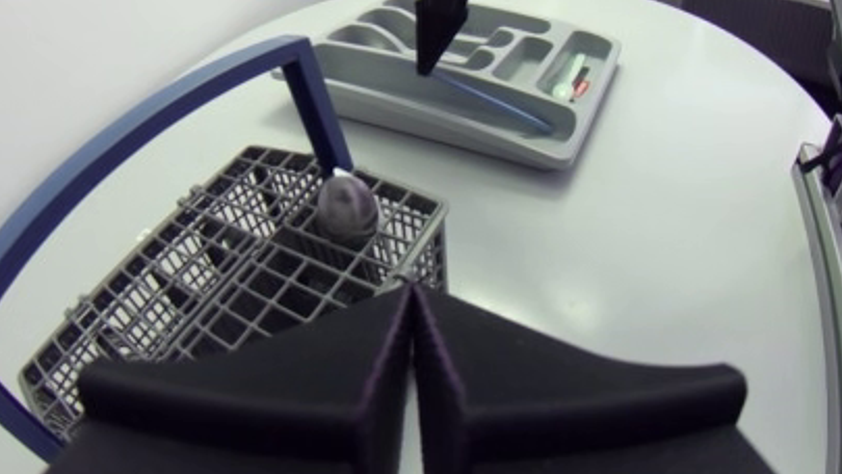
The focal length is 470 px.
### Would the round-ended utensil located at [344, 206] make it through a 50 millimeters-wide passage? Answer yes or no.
yes

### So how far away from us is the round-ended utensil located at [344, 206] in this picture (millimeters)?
224 millimeters

